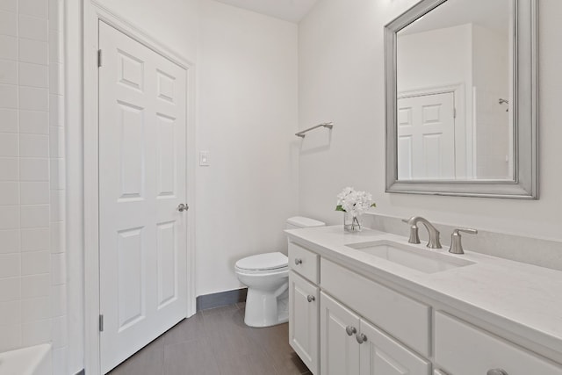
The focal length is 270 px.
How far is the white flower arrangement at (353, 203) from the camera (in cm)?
151.7
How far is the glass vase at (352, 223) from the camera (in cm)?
158.9
